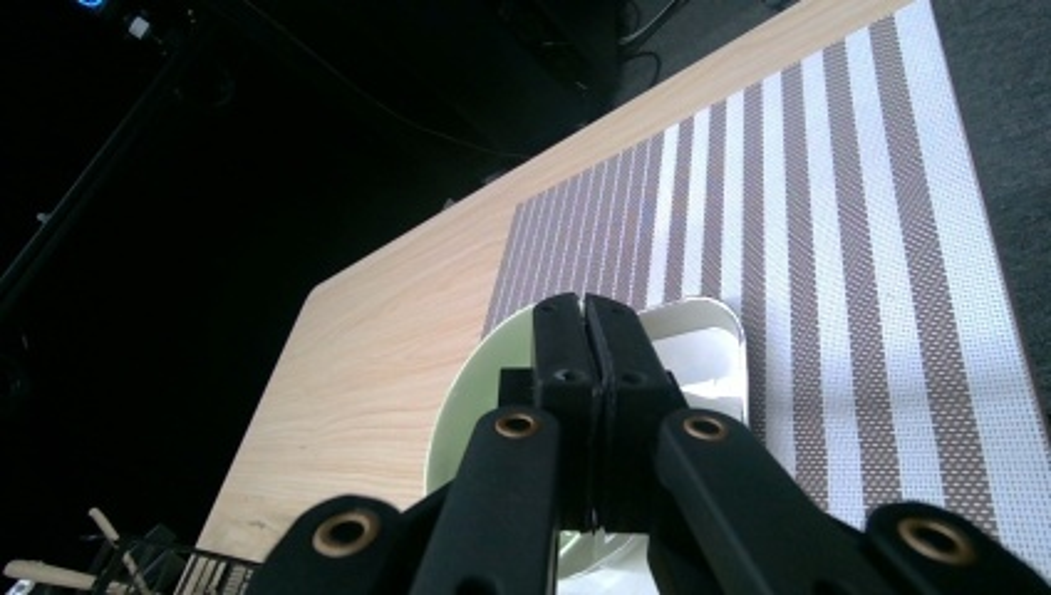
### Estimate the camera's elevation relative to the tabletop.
~20.6 centimeters

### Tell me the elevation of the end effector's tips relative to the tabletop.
~13.8 centimeters

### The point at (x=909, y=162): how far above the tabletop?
~0.0 centimeters

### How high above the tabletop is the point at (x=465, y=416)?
~5.6 centimeters

